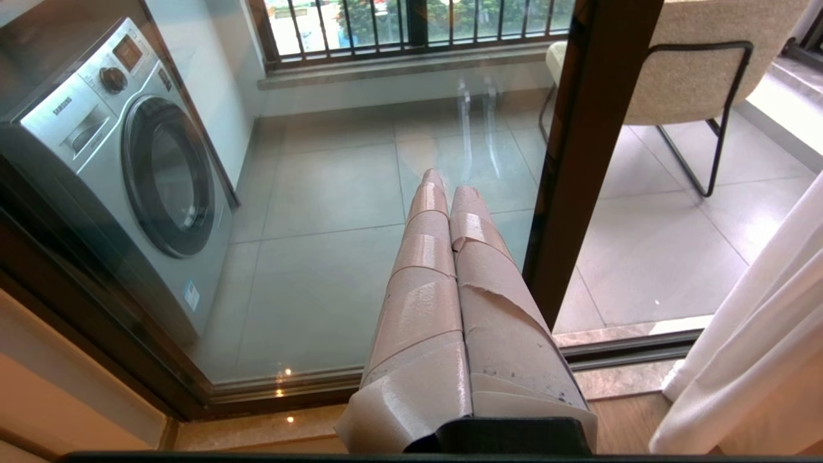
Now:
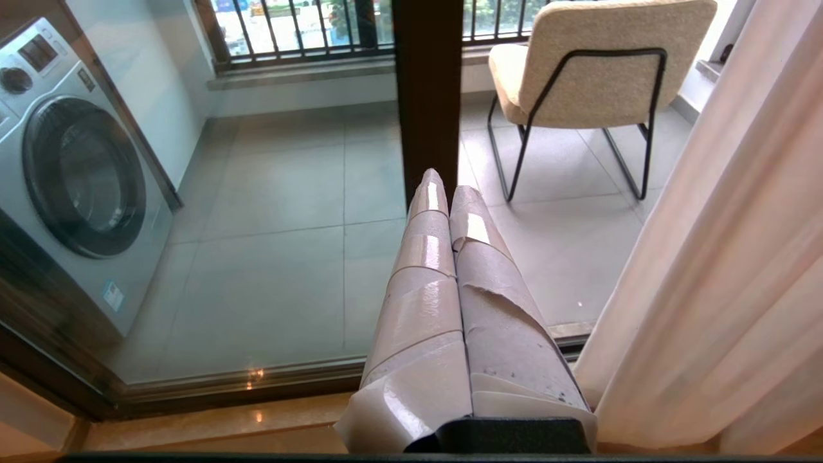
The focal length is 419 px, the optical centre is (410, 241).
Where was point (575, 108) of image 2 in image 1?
[646, 104]
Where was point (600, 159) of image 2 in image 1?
[658, 156]
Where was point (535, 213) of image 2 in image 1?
[600, 211]
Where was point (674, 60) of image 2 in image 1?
[759, 53]
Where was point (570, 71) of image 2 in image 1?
[649, 66]
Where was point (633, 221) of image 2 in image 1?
[699, 218]
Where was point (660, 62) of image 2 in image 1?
[743, 56]
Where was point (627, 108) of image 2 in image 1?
[703, 103]
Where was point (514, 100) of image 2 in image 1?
hidden
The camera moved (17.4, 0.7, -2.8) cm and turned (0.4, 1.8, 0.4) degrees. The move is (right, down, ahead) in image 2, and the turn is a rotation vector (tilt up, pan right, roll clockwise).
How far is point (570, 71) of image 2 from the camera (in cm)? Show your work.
In image 1: (649, 66)
Lens distortion: small
With the camera's turn undone = (649, 66) rotated by (-0.4, -1.8, -0.4) degrees = (630, 71)
Parallax in x = 630 − 570 = 60 px
Pixels from centre = 630 − 410 = 220 px
Depth = (focal length × move right − pixels from centre × move ahead) ÷ parallax = (419 × 17.4 − 220 × (-2.8)) ÷ 60 = (7290.6 − (-616)) ÷ 60 = 7906.6 ÷ 60 = 131.8 cm
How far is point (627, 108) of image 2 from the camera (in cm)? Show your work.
In image 1: (703, 103)
Lens distortion: small
With the camera's turn undone = (703, 103) rotated by (-0.4, -1.8, -0.4) degrees = (682, 107)
Parallax in x = 682 − 627 = 55 px
Pixels from centre = 682 − 410 = 272 px
Depth = (focal length × move right − pixels from centre × move ahead) ÷ parallax = (419 × 17.4 − 272 × (-2.8)) ÷ 55 = (7290.6 − (-761.6)) ÷ 55 = 8052.2 ÷ 55 = 146.4 cm
